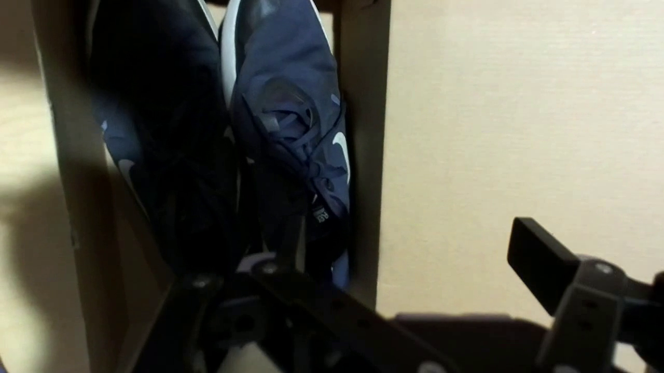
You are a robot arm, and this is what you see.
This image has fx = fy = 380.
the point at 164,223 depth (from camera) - 0.280 metres
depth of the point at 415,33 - 0.276 metres
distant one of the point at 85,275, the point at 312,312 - The point at 85,275
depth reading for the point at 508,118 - 0.287 metres
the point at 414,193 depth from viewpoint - 0.303 metres
